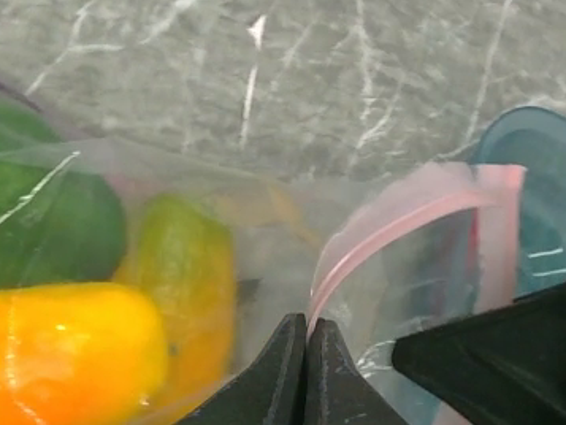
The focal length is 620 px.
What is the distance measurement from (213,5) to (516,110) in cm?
27.9

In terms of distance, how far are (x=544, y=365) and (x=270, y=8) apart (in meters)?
0.313

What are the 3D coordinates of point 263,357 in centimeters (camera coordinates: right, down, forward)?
(-0.3, 2.7, 11.3)

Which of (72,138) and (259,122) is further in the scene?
(259,122)

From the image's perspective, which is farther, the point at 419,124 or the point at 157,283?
the point at 419,124

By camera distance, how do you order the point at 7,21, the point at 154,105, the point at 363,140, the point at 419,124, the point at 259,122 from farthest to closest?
the point at 419,124
the point at 363,140
the point at 259,122
the point at 154,105
the point at 7,21

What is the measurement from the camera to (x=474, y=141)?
0.517m

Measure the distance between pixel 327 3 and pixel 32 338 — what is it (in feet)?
1.068

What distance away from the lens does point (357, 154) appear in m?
0.452

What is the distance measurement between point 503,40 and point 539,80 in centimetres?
5.5

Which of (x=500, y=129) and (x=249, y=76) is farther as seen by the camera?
(x=500, y=129)

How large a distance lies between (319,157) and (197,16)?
0.393ft

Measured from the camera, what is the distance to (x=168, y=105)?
38.8 cm

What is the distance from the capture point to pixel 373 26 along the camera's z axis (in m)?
0.479

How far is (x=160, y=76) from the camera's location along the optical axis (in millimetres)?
389

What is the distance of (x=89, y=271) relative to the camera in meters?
0.290

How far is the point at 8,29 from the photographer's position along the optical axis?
35.1 centimetres

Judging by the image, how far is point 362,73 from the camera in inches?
18.35

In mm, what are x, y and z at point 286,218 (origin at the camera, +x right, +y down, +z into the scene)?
(3, 4, 413)

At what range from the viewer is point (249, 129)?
412mm

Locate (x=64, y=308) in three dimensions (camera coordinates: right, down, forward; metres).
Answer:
(-0.084, 0.037, 0.244)

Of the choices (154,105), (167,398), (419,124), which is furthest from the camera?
(419,124)

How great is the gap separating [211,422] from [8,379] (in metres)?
0.172
